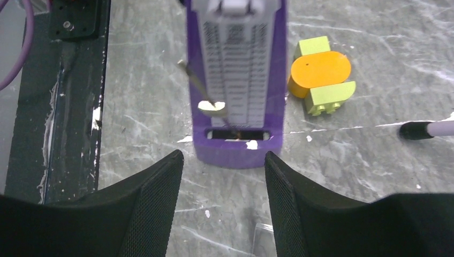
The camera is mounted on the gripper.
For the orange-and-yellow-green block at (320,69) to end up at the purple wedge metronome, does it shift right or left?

left

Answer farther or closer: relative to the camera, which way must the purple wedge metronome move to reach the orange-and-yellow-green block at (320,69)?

farther

